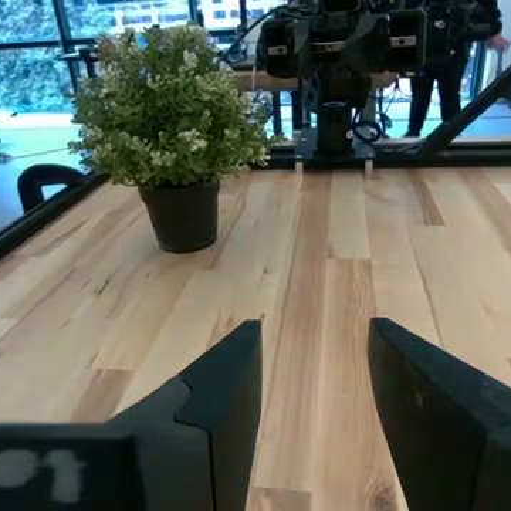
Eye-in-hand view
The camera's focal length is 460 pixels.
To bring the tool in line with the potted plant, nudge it left.
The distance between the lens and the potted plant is 39.3cm.
